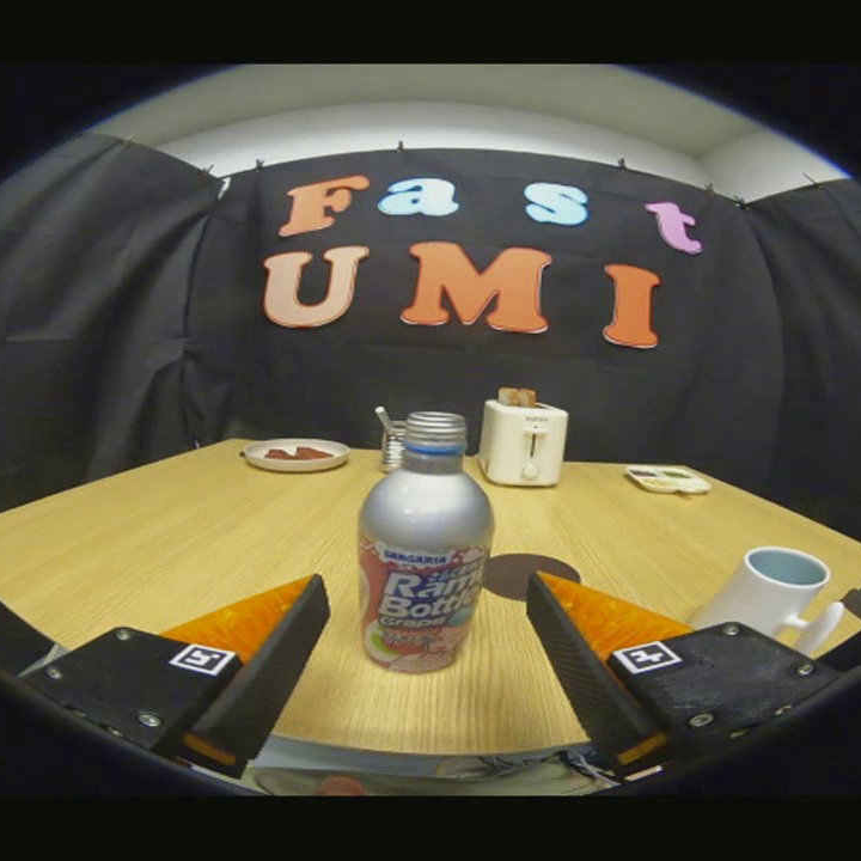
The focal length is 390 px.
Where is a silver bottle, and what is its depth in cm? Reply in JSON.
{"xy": [425, 545], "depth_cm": 16.3}
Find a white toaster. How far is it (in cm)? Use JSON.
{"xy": [523, 441], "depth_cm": 59.1}
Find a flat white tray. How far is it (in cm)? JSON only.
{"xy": [666, 478], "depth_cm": 59.9}
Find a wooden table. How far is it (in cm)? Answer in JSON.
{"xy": [181, 537], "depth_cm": 34.3}
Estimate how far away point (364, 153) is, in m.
0.730
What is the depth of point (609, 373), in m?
0.737
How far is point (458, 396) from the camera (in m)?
0.821
